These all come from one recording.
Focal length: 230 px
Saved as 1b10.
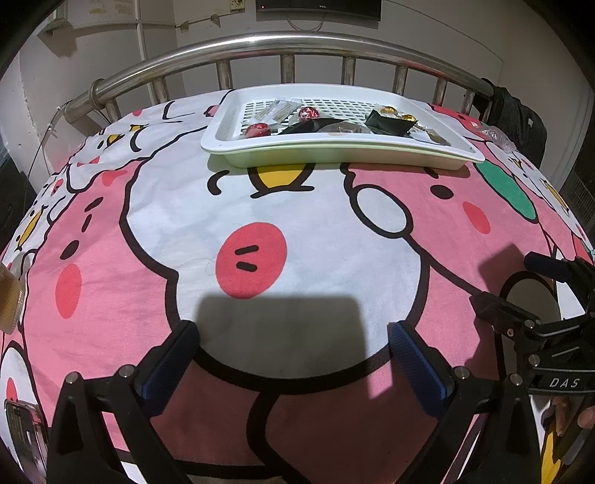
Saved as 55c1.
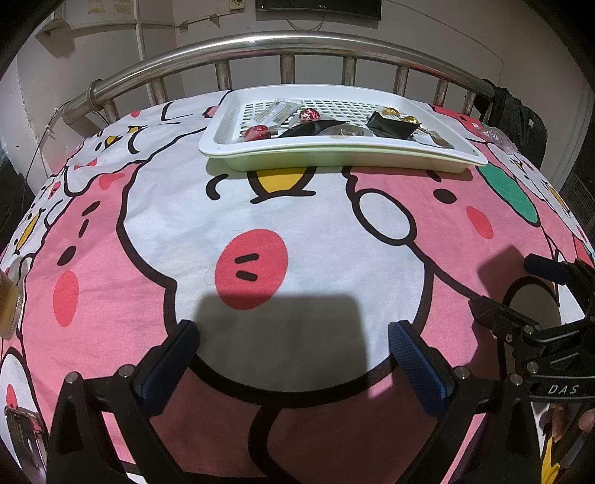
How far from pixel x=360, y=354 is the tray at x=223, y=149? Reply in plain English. The actual distance between the tray at x=223, y=149 and pixel x=360, y=354 is close to 16.9 cm.
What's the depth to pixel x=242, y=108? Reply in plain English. Along the camera's viewing axis, pixel x=242, y=108 is 29.4 cm out.
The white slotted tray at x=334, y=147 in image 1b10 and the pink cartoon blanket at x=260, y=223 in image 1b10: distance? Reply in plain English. The direct distance between the white slotted tray at x=334, y=147 in image 1b10 and the pink cartoon blanket at x=260, y=223 in image 1b10 works out to 9.3 cm.
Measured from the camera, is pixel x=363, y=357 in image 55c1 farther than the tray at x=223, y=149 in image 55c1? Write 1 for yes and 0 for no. 0
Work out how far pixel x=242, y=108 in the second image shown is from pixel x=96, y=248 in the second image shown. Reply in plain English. The distance of pixel x=242, y=108 in the second image shown from pixel x=96, y=248 in the second image shown is about 28.5 cm.
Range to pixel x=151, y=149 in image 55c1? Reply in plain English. Pixel x=151, y=149 in image 55c1 appears at a camera distance of 23.7 cm.
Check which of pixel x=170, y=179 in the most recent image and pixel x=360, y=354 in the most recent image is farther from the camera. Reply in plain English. Comparing pixel x=360, y=354 in the most recent image and pixel x=170, y=179 in the most recent image, the more distant object is pixel x=170, y=179 in the most recent image.
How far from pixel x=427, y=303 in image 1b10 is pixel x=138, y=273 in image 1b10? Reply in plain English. Between pixel x=138, y=273 in image 1b10 and pixel x=427, y=303 in image 1b10, the distance is 18.9 cm.
